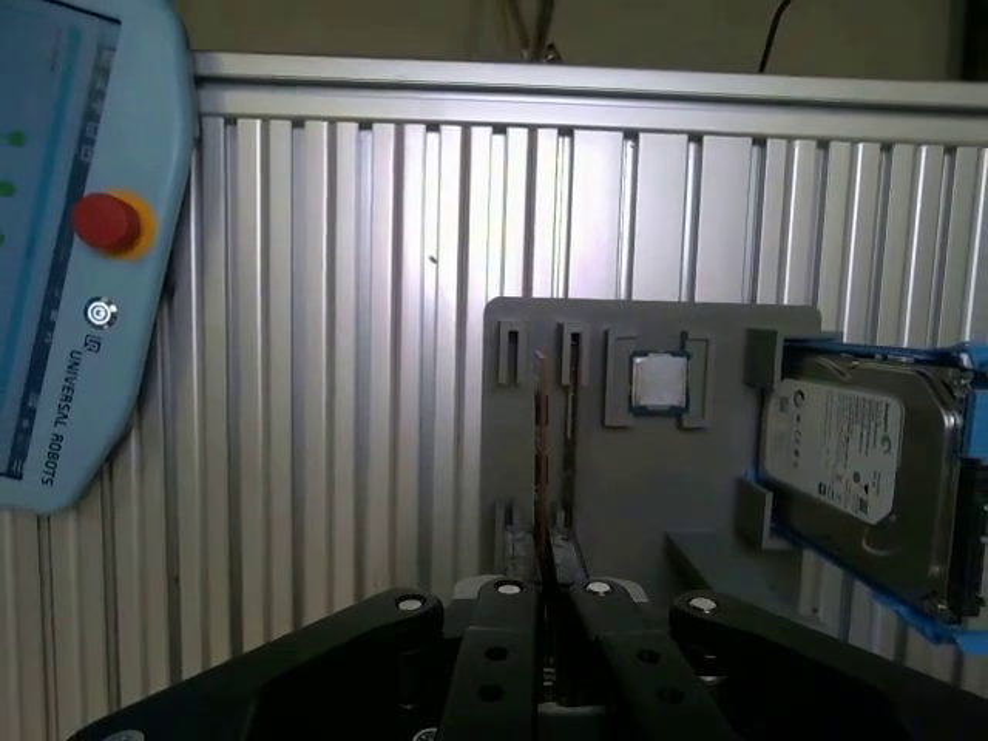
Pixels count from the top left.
Tell me how wide the small square silver chip is. (Unit: centimeters)

The estimated width of the small square silver chip is 3.3 centimetres.

Camera-to-grey holder range, in centimeters?

The depth of the grey holder is 37.6 centimetres.

What depth does the camera see the small square silver chip at, in centimeters?

The camera is separated from the small square silver chip by 35.8 centimetres.

